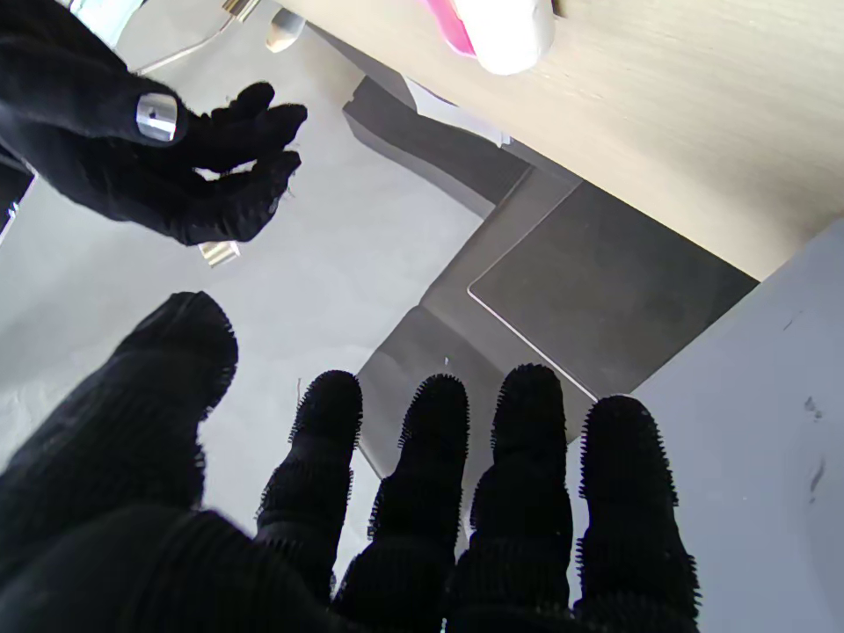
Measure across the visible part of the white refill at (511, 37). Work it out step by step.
Real size ≈ 4.5 cm
Opposite edges: (469, 37), (553, 37)
Size in the image = 553 − 469 = 84 px
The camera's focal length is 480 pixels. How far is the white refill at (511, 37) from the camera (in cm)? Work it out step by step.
Distance from the camera = focal length × real size ÷ size in the image = 480 × 4.5 ÷ 84 = 25.7 cm
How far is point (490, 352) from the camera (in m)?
0.52
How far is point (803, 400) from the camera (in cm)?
18.3
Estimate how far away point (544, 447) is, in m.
0.11
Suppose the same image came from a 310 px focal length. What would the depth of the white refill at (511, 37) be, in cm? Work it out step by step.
Distance from the camera = focal length × real size ÷ size in the image = 310 × 4.5 ÷ 84 = 16.6 cm
